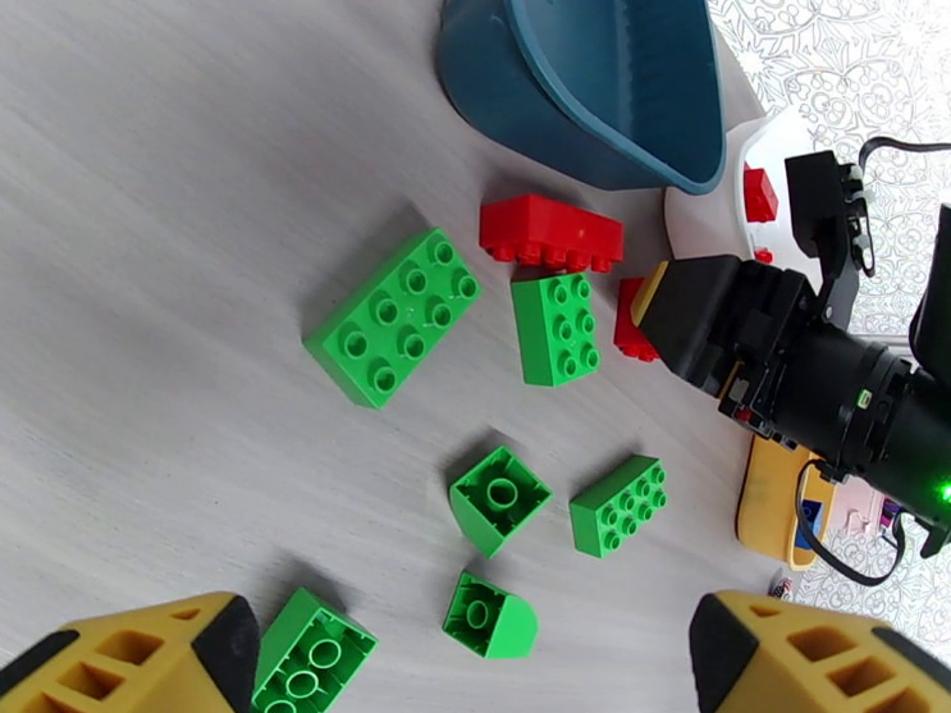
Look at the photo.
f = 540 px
In the pointing direction, the distance still to close between the jaws and the long green brick at pixel <623, 501> is 16 cm.
The left/right displacement of the long green brick at pixel <623, 501> relative to the tool tip is 9 cm to the right.
